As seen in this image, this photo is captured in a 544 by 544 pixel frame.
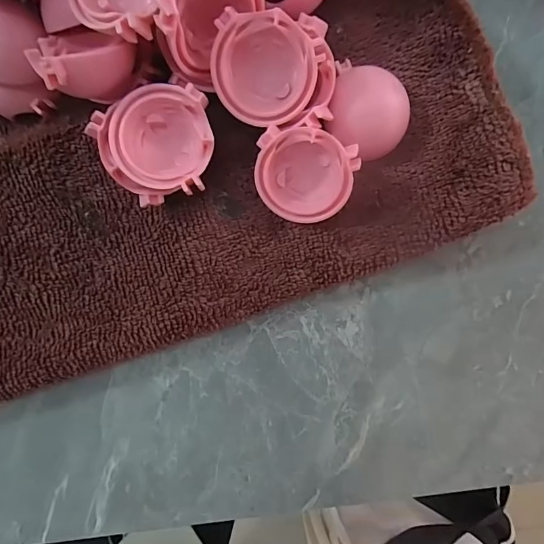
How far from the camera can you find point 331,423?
142mm

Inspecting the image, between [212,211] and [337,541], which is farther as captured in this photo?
[337,541]

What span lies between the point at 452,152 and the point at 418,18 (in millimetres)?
46

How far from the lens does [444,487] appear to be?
0.141 meters

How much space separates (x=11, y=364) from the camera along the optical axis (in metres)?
0.131

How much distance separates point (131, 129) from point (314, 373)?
10.1 cm

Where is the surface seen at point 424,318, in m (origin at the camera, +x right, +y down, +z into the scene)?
(0.055, 0.017, 0.140)

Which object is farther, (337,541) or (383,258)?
(337,541)

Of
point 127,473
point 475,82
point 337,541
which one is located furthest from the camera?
point 337,541

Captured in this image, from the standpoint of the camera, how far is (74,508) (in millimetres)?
144

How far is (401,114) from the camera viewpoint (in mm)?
127

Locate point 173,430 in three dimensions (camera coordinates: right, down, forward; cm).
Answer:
(-3.6, 5.8, 14.3)

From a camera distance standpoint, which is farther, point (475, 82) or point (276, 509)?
point (276, 509)

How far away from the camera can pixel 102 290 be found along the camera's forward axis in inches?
5.22

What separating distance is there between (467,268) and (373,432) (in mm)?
68

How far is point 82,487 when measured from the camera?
0.474ft

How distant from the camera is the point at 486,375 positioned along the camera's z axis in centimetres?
14.0

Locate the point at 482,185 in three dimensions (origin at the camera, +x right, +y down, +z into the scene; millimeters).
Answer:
(65, -27, 120)

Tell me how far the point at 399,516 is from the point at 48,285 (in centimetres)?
28.2

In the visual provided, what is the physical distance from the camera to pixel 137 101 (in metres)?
0.113

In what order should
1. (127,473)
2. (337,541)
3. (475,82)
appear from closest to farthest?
(475,82) → (127,473) → (337,541)

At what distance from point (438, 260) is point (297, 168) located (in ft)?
0.197

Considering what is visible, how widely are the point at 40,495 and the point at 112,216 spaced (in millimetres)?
109
